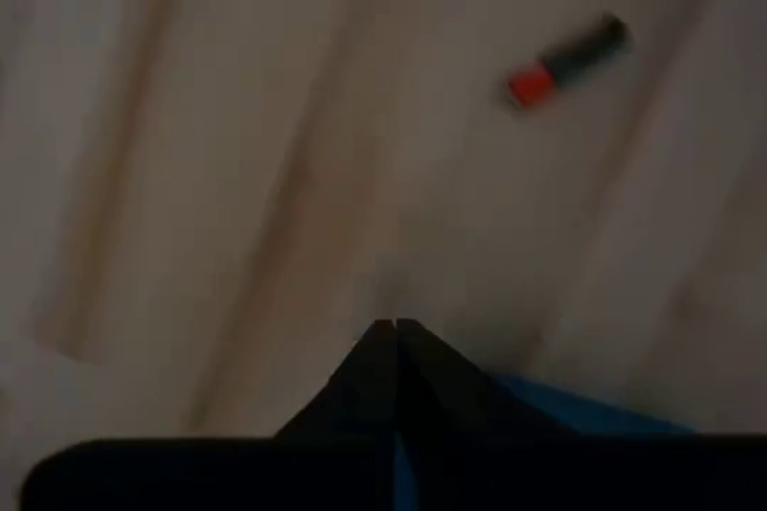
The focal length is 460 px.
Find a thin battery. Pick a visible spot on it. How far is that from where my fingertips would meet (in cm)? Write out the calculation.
Where the fingertips would meet: at (398, 340), depth: about 11.0 cm
Thin battery: at (566, 63), depth: about 18.2 cm
Forward = object depth - fingertip depth = 18.2 - 11.0 = 7.2 cm
Right of the fingertips: about 7.4 cm
Down from the fingertips: about -9.8 cm
Distance = sqrt(forward^2 + right^2 + down^2) = sqrt(7.2^2 + 7.4^2 + (-9.8)^2) = 14.2 cm
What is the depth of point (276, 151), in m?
0.204
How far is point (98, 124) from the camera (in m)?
0.207
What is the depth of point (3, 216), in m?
0.214
